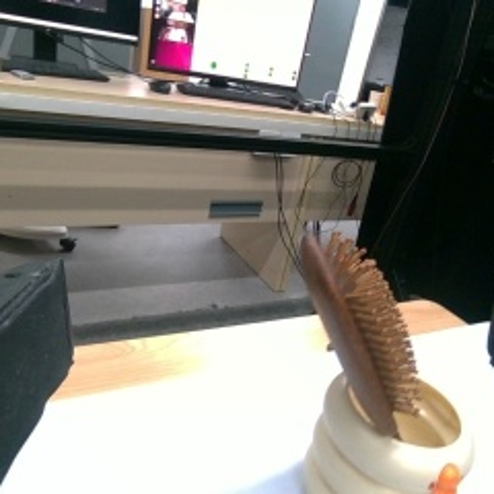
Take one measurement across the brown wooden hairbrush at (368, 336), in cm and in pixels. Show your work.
Real size: about 11.0 cm
Edge pixels: (329, 245), (402, 413)
Size in pixels = sqrt((402 - 329)^2 + (413 - 245)^2) = 183 px
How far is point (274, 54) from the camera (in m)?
1.744
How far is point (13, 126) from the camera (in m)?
0.919
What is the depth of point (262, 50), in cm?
172.2
